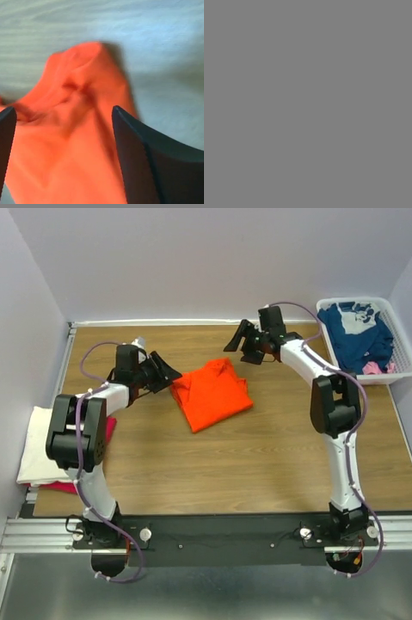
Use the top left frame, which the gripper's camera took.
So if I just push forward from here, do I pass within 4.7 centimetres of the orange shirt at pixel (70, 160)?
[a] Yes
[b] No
[b]
